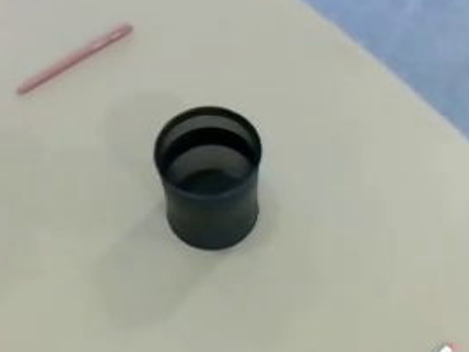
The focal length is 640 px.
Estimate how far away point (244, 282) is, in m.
0.538
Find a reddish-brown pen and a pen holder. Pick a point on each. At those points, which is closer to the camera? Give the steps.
Reddish-brown pen: pixel (118, 32), depth ≈ 65.6 cm
Pen holder: pixel (207, 149), depth ≈ 53.3 cm
Depths: 53.3 < 65.6
Answer: pen holder
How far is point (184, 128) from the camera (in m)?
0.502
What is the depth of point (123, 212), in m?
0.575
